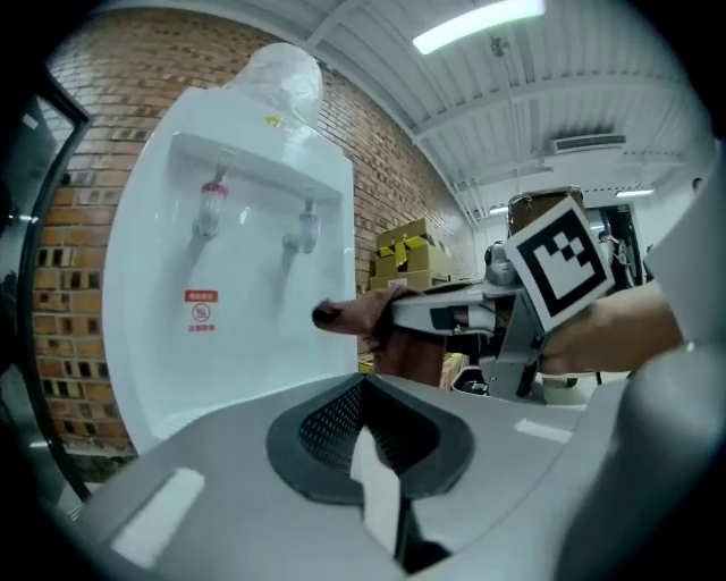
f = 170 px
sensor-to-pixel 398,179 distance	127.2 centimeters.
nearer of pixel 277,199 and pixel 208,236	Pixel 208,236.
camera range to pixel 239,207	17.2 centimeters.
pixel 269,329 depth value	19.2 centimeters.
pixel 241,252 or pixel 428,275 farther away	Pixel 428,275.
pixel 428,275 → pixel 241,252 length	64.1 centimeters.
direct distance pixel 398,179–pixel 277,199	139.4 centimeters.
